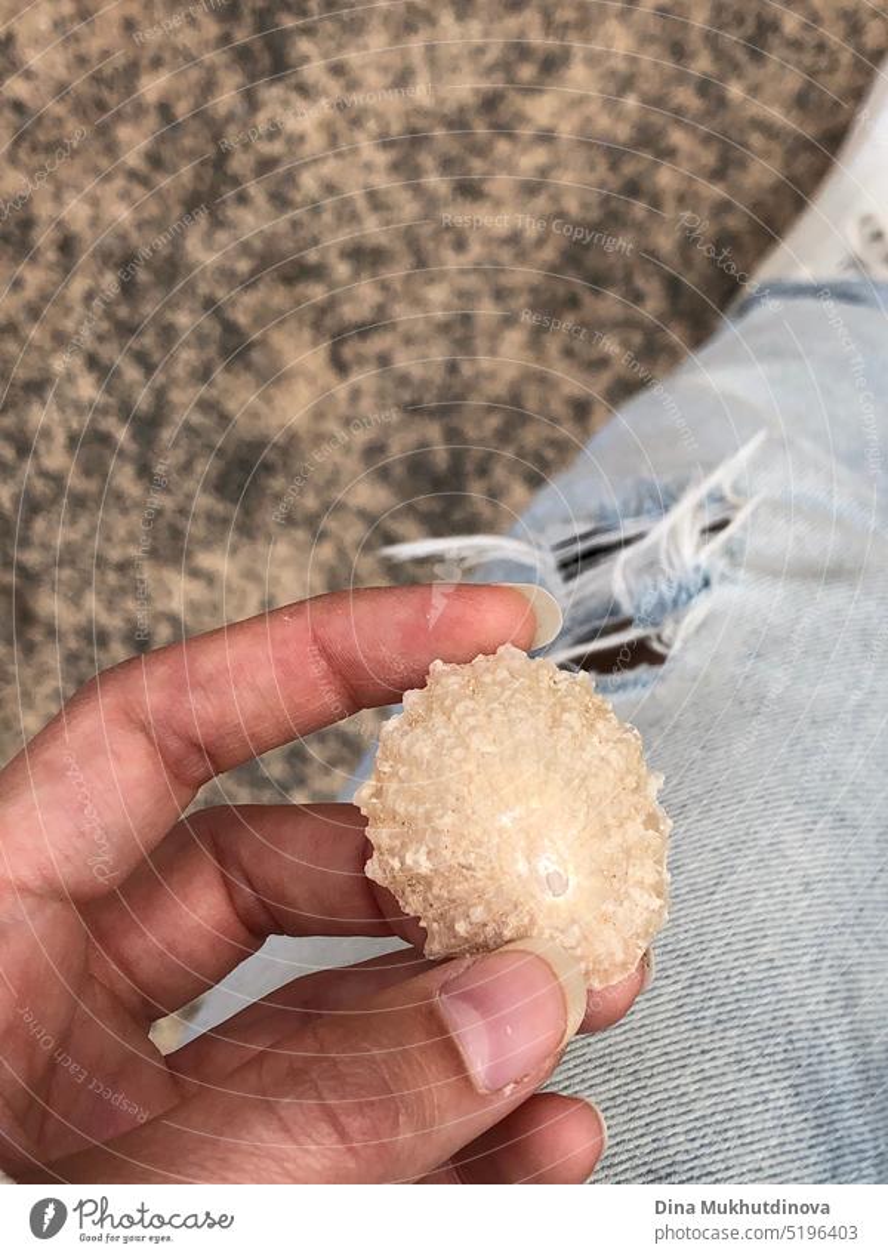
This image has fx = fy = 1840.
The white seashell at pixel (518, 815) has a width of 1.4 in.
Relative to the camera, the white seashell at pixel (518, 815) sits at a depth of 7.5 in.
